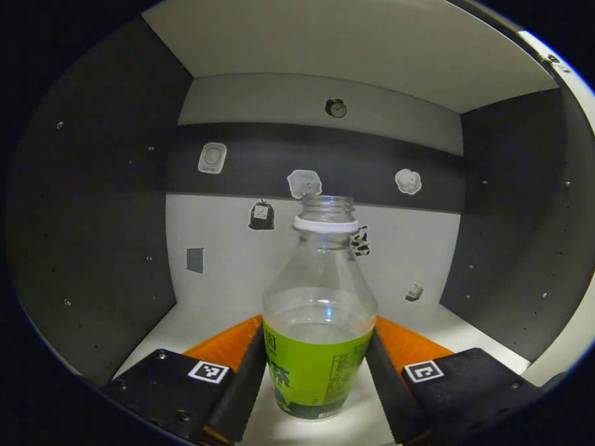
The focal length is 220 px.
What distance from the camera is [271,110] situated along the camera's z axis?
0.858 feet

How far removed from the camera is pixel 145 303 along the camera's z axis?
206mm

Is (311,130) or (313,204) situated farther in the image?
(311,130)

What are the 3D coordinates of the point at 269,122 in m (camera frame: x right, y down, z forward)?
(-0.041, -0.157, 0.264)

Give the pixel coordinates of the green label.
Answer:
[316,372]

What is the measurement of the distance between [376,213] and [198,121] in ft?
0.985

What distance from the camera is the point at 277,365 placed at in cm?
9.7

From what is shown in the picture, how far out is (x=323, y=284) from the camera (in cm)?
9.8

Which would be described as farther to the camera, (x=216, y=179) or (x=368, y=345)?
(x=216, y=179)

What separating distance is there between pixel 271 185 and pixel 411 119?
25.6 cm

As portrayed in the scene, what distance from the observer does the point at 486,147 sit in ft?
0.737

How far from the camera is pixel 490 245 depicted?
0.728 ft

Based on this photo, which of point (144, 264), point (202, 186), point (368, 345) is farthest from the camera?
point (202, 186)

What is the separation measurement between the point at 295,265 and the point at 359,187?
0.688ft

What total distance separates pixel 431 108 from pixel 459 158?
117mm

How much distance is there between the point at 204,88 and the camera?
0.814 ft

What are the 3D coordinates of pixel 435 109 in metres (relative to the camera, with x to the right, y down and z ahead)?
(0.244, -0.237, 0.276)

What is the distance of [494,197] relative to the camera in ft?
0.718
